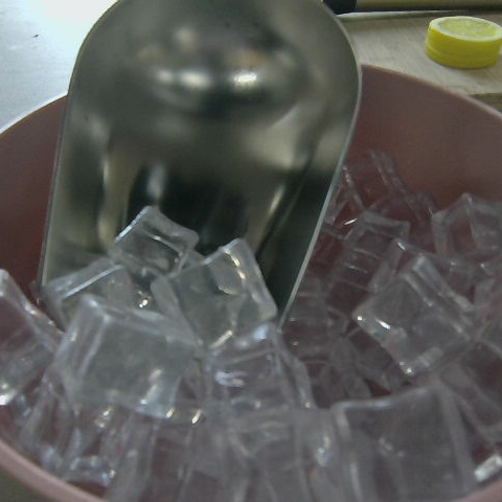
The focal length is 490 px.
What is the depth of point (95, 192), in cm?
18.0
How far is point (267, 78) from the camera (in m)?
0.181
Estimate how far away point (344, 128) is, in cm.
17.1
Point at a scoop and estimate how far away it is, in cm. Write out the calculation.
Position in the image: (212, 109)
Edges: (62, 125), (339, 165)
Apparent span = √((339 − 62)² + (165 − 125)²) = 280 px
Actual span ≈ 9.9 cm
Depth = focal length × actual span ÷ apparent span = 490 × 9.9 ÷ 280 = 17.3 cm
